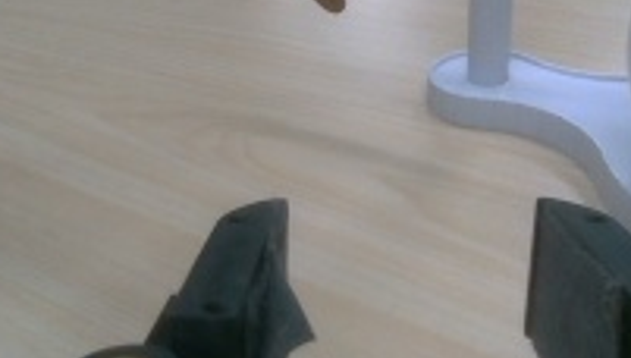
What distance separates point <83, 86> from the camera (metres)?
0.392m
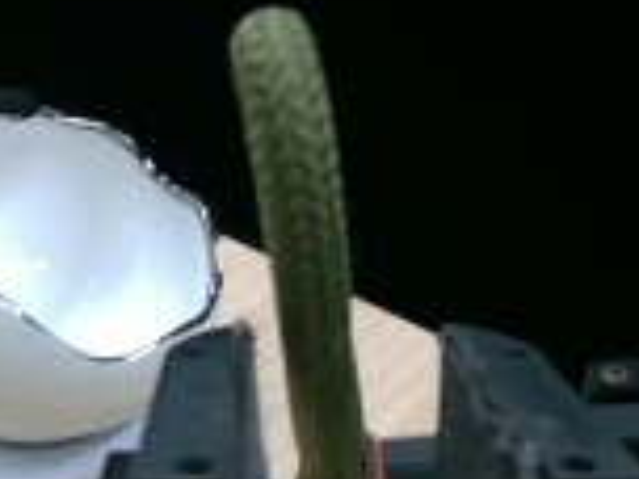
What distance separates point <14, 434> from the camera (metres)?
0.295m
